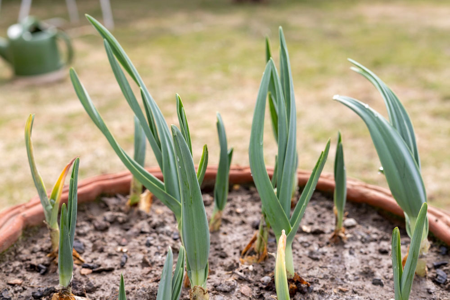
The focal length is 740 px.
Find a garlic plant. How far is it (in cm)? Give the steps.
Location: (285, 155)
Opposite edges: (279, 29), (288, 277)
Size in the image = sqrt((288 - 279)^2 + (277 - 29)^2) = 248 px
Real size: about 25.7 cm
Distance from the camera = focal length * real size / size in the image = 740 * 25.7 / 248 = 76.7 cm
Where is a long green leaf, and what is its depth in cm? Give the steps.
Location: (149, 107)
Opposite edges: (90, 15), (179, 200)
Size in the image = sqrt((179 - 90)^2 + (200 - 15)^2) = 205 px
Real size: about 21.7 cm
Distance from the camera = focal length * real size / size in the image = 740 * 21.7 / 205 = 78.3 cm
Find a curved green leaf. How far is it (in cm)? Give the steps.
Location: (191, 212)
Opposite edges: (174, 125), (202, 285)
Size in the image = sqrt((202 - 174)^2 + (285 - 125)^2) = 162 px
Real size: about 15.4 cm
Distance from the camera = focal length * real size / size in the image = 740 * 15.4 / 162 = 70.3 cm
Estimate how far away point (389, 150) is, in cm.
74.7
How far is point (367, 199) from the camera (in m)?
0.949
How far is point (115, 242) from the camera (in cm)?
91.8
